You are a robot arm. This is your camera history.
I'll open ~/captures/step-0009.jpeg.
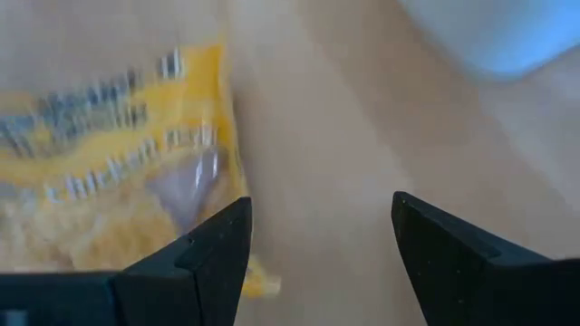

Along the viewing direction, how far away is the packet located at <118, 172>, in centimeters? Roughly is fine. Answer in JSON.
{"estimate_cm": 15}
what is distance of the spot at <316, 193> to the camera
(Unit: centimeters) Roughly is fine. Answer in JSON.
{"estimate_cm": 14}
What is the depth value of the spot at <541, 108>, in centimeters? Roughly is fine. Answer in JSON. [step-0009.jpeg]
{"estimate_cm": 13}
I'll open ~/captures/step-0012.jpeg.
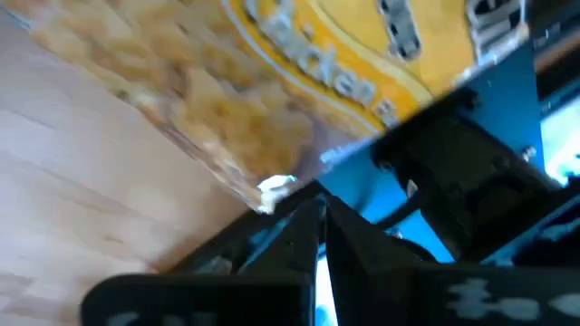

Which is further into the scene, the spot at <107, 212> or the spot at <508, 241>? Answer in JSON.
{"estimate": "spot at <107, 212>"}
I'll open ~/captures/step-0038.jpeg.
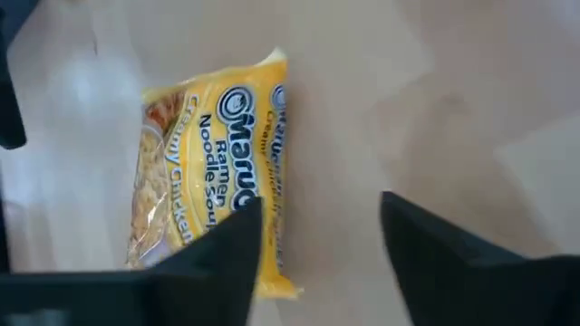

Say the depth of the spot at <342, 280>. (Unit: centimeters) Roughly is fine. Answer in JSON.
{"estimate_cm": 16}
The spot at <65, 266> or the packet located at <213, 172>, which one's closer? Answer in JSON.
{"estimate": "packet located at <213, 172>"}
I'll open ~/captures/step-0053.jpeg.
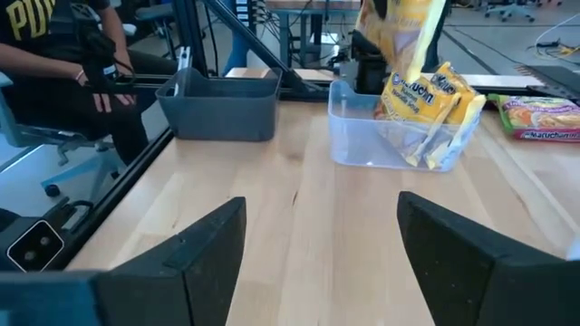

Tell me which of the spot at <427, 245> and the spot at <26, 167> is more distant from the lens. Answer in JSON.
{"estimate": "spot at <26, 167>"}
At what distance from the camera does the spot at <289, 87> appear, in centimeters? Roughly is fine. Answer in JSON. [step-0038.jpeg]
{"estimate_cm": 18}
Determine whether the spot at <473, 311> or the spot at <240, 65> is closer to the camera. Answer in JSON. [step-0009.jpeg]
{"estimate": "spot at <473, 311>"}
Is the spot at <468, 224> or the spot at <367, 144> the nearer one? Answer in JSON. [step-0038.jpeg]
{"estimate": "spot at <468, 224>"}
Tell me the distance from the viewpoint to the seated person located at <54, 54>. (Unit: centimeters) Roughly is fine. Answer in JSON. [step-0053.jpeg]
{"estimate_cm": 103}
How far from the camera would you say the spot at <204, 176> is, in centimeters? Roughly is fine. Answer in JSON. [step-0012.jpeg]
{"estimate_cm": 17}
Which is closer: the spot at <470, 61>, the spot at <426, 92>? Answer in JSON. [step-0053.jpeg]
{"estimate": "spot at <426, 92>"}
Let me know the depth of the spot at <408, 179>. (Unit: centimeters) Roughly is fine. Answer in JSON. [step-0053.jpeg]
{"estimate_cm": 41}
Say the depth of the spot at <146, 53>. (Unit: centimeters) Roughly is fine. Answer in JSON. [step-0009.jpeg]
{"estimate_cm": 18}
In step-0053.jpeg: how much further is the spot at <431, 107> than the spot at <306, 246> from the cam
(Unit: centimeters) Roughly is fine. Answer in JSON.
{"estimate_cm": 5}
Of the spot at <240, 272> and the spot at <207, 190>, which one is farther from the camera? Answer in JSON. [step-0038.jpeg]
{"estimate": "spot at <207, 190>"}
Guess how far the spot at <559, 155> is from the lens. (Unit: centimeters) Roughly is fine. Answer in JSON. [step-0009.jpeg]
{"estimate_cm": 13}
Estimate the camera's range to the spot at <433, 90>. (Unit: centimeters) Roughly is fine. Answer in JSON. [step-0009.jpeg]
{"estimate_cm": 15}
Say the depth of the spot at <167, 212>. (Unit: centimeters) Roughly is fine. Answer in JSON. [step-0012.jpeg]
{"estimate_cm": 18}
